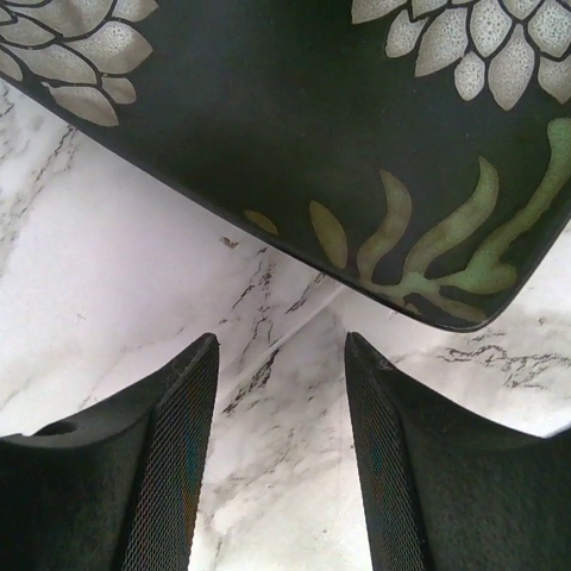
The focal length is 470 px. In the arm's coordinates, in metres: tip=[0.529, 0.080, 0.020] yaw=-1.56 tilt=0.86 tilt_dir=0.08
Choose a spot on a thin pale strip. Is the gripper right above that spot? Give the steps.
Thin pale strip: at (305, 318)
Spot straight below the gripper: (273, 341)
Error right in the image: about 0.010 m
Error up in the image: about 0.008 m
Image right, in the arm's axes = (cos(yaw), sin(yaw)) = (cos(-1.56), sin(-1.56)) = (0.011, -1.000)
Image up, in the arm's axes = (-sin(yaw), cos(yaw)) = (1.000, 0.011)
Move = error right * image right + error up * image up = 0.010 * (0.011, -1.000) + 0.008 * (1.000, 0.011) = (0.008, -0.010) m
Target = tip + move = (0.529, 0.080) + (0.008, -0.010) = (0.537, 0.070) m
Distance to move = sqrt(0.008^2 + (-0.010)^2) = 0.013 m
Lined up (within 0.02 m)? 0.013 < 0.02, so yes
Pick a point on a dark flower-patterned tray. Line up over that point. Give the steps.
Dark flower-patterned tray: at (297, 130)
Spot straight below the gripper: (273, 341)
Error right in the image: about 0.010 m
Error up in the image: about 0.066 m
Image right, in the arm's axes = (cos(yaw), sin(yaw)) = (cos(-1.56), sin(-1.56)) = (0.011, -1.000)
Image up, in the arm's axes = (-sin(yaw), cos(yaw)) = (1.000, 0.011)
Move = error right * image right + error up * image up = 0.010 * (0.011, -1.000) + 0.066 * (1.000, 0.011) = (0.066, -0.009) m
Target = tip + move = (0.529, 0.080) + (0.066, -0.009) = (0.595, 0.071) m
Distance to move = sqrt(0.066^2 + (-0.009)^2) = 0.067 m
Lined up before moving (within 0.02 m)? 0.067 >= 0.02, so no
